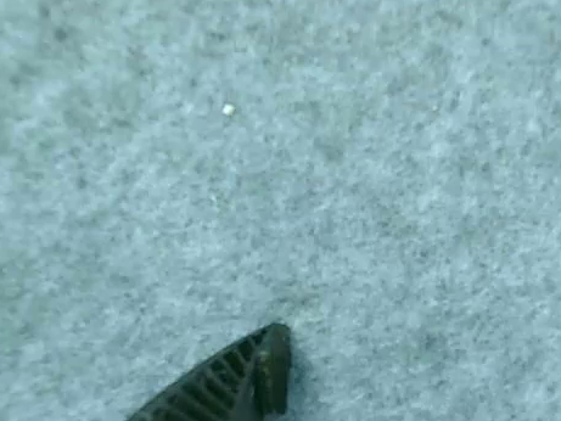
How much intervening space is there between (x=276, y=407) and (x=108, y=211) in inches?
1.97

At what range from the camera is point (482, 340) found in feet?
0.39

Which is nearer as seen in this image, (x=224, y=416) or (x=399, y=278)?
(x=224, y=416)

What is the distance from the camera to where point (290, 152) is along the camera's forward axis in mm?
111

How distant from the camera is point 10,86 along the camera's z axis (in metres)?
0.11

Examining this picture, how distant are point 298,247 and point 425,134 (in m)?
0.04

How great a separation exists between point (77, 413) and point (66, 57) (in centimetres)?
7.0

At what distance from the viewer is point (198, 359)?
0.375 feet

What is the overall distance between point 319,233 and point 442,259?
0.03 metres

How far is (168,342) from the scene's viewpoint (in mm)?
114

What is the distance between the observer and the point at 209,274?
112mm

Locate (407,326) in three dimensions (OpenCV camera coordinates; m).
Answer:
(0.028, 0.025, 0.117)

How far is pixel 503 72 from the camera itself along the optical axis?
114mm

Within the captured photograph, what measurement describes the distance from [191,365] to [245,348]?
0.01 meters

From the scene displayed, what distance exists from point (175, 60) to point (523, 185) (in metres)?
0.08

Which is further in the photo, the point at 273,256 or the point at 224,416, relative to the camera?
the point at 273,256

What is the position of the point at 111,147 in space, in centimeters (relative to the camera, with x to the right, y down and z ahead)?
(-3.2, -1.2, 10.8)

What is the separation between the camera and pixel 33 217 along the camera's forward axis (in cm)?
10.9

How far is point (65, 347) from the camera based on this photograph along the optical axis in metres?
0.11

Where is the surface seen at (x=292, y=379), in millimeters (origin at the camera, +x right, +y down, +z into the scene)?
(3, 36, 116)
